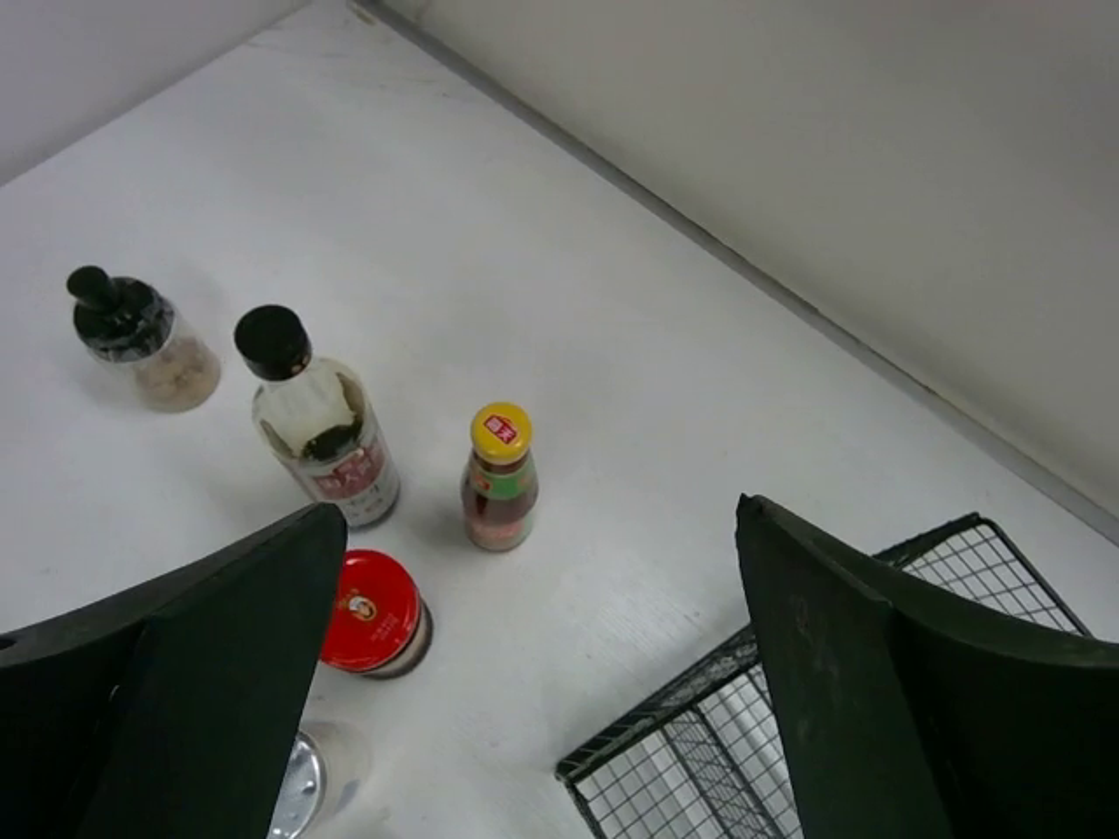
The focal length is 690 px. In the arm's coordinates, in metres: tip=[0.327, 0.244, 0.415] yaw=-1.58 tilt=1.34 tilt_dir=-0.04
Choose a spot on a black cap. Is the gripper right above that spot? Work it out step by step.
Black cap: pixel (270, 336)
Where the gripper would land: (501, 695)
Offset right in the image ≈ -0.114 m
Offset up in the image ≈ 0.129 m
Image right, in the arm's axes = (cos(yaw), sin(yaw)) = (cos(-1.58), sin(-1.58)) = (-0.009, -1.000)
Image up, in the arm's axes = (-sin(yaw), cos(yaw)) = (1.000, -0.009)
Move = offset right × image right + offset up × image up = -0.114 × (-0.009, -1.000) + 0.129 × (1.000, -0.009) = (0.130, 0.113) m
New position = tip + move = (0.327, 0.244) + (0.130, 0.113) = (0.457, 0.357) m
Length of the move = √(0.130² + 0.113²) = 0.172 m
Lined up (within 0.02 m)? 0.172 ≥ 0.02, so no
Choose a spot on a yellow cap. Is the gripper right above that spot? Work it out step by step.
Yellow cap: pixel (502, 427)
Where the gripper would land: (501, 695)
Offset right in the image ≈ -0.006 m
Offset up in the image ≈ 0.116 m
Image right, in the arm's axes = (cos(yaw), sin(yaw)) = (cos(-1.58), sin(-1.58)) = (-0.009, -1.000)
Image up, in the arm's axes = (-sin(yaw), cos(yaw)) = (1.000, -0.009)
Move = offset right × image right + offset up × image up = -0.006 × (-0.009, -1.000) + 0.116 × (1.000, -0.009) = (0.116, 0.005) m
New position = tip + move = (0.327, 0.244) + (0.116, 0.005) = (0.443, 0.249) m
Length of the move = √(0.116² + 0.005²) = 0.116 m
Lined up (within 0.02 m)? 0.116 ≥ 0.02, so no
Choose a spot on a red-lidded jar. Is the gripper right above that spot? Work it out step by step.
Red-lidded jar: pixel (382, 628)
Where the gripper would land: (501, 695)
Offset right in the image ≈ -0.068 m
Offset up in the image ≈ 0.021 m
Image right, in the arm's axes = (cos(yaw), sin(yaw)) = (cos(-1.58), sin(-1.58)) = (-0.009, -1.000)
Image up, in the arm's axes = (-sin(yaw), cos(yaw)) = (1.000, -0.009)
Move = offset right × image right + offset up × image up = -0.068 × (-0.009, -1.000) + 0.021 × (1.000, -0.009) = (0.022, 0.068) m
New position = tip + move = (0.327, 0.244) + (0.022, 0.068) = (0.349, 0.312) m
Length of the move = √(0.022² + 0.068²) = 0.071 m
Lined up (within 0.02 m)? 0.071 ≥ 0.02, so no
